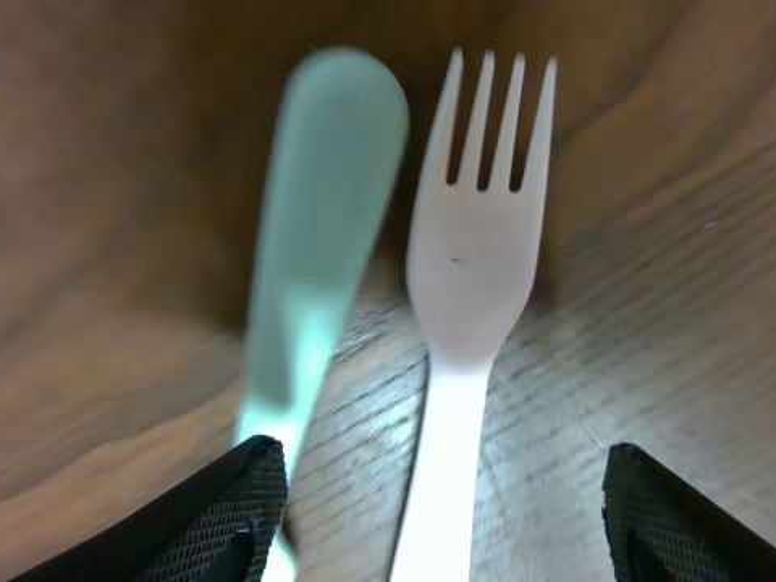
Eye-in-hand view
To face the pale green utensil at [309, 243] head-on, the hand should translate 0.027 metres to the left and 0.035 metres up.
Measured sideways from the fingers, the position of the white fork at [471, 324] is 0.006 metres to the right.
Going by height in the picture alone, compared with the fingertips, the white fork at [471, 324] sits higher.
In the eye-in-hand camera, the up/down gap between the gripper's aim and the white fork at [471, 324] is 0.017 metres up.
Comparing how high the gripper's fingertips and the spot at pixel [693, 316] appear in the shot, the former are lower.
